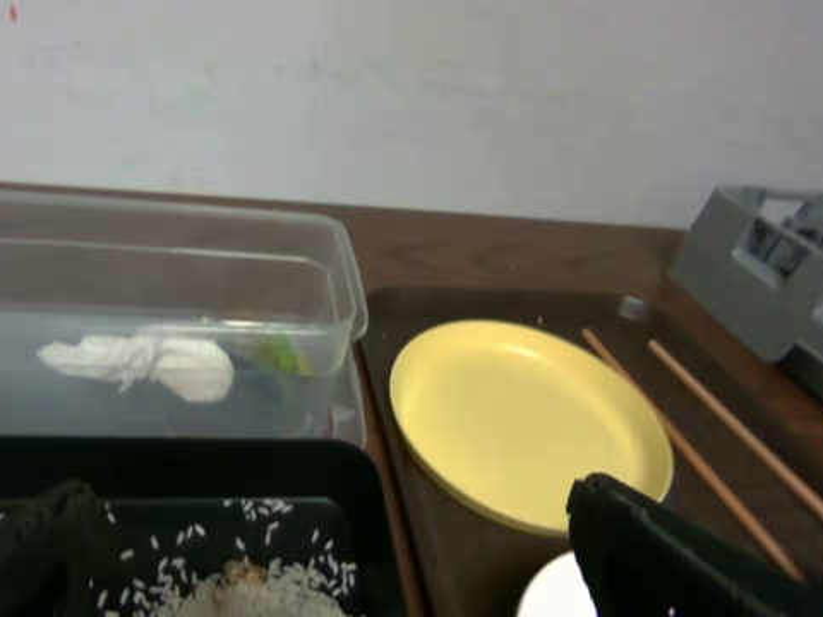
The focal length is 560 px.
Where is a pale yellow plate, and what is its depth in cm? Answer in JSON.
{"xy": [520, 417], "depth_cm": 38.9}
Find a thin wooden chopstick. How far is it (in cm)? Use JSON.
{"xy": [748, 521], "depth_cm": 33.7}
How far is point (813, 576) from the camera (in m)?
0.317
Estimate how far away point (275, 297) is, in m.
0.414
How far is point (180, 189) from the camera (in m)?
0.607
